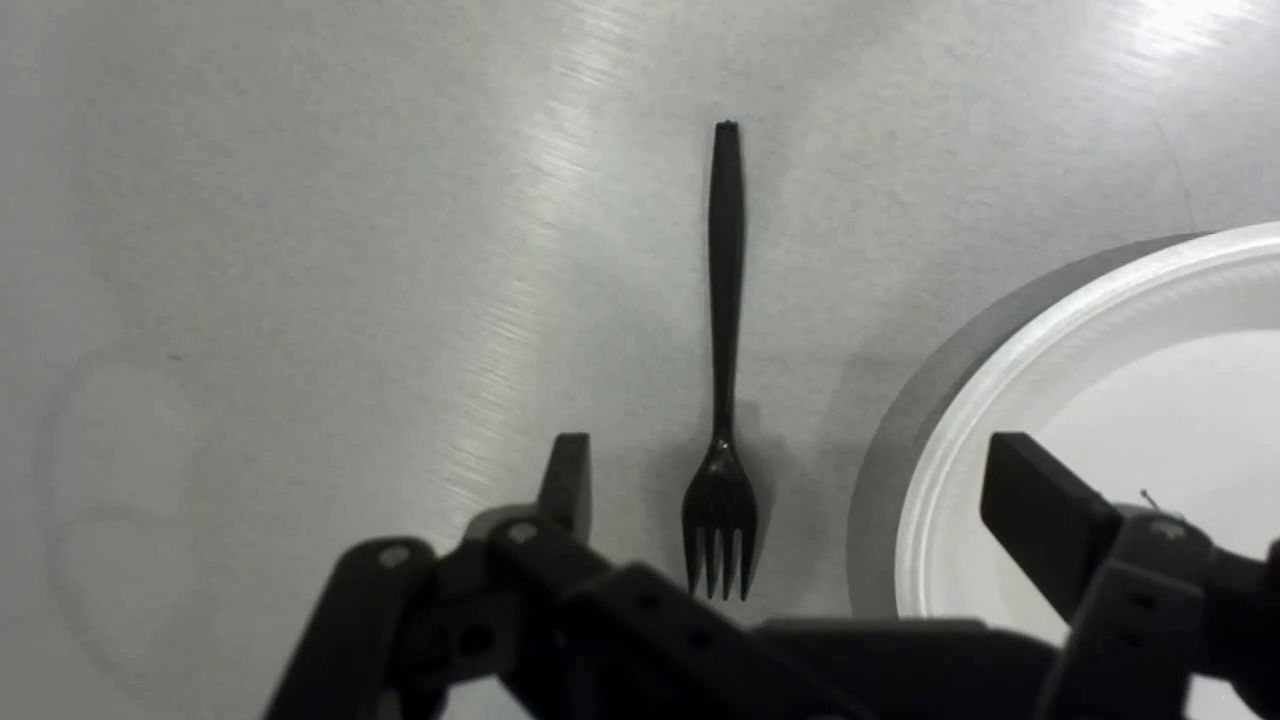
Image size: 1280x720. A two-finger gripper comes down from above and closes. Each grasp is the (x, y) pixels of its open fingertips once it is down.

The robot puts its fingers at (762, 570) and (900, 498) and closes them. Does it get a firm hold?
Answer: No

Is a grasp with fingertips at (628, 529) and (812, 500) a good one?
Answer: Yes

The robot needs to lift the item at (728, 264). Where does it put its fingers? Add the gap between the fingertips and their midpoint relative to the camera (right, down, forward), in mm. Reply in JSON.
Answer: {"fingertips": [[628, 490], [803, 461]], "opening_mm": 67, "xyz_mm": [27, 43, 274]}

